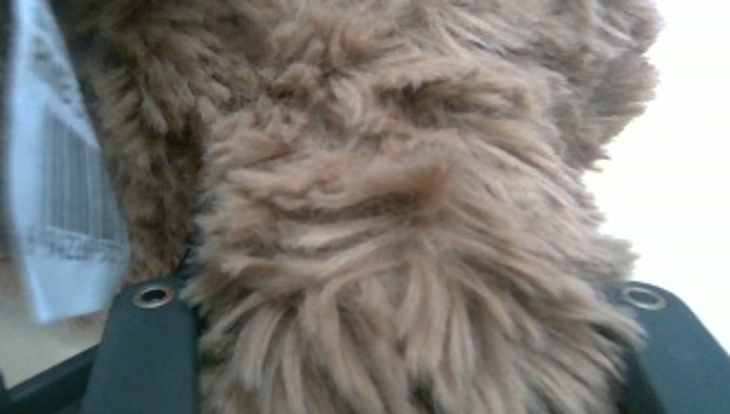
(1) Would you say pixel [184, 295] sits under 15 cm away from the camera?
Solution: yes
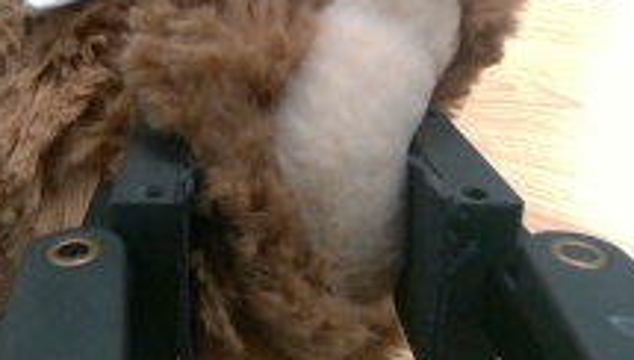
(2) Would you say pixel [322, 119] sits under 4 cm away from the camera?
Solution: no
